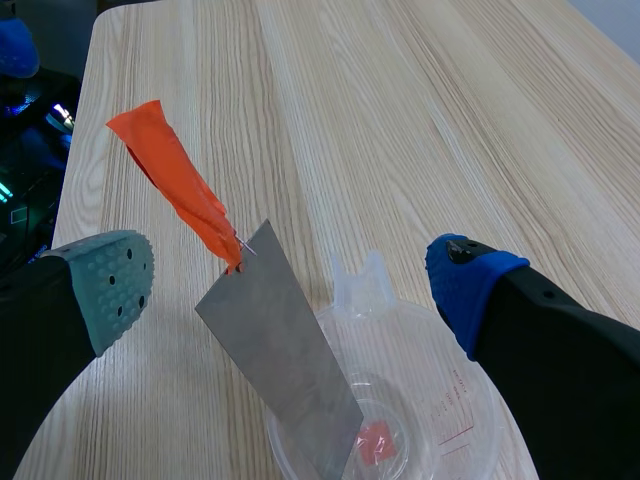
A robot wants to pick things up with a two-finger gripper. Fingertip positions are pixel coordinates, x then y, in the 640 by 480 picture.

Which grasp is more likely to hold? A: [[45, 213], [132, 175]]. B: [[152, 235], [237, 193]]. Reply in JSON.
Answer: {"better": "B", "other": "finger_hits_object"}

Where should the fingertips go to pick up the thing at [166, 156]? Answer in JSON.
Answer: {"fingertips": [[142, 244], [244, 181]]}

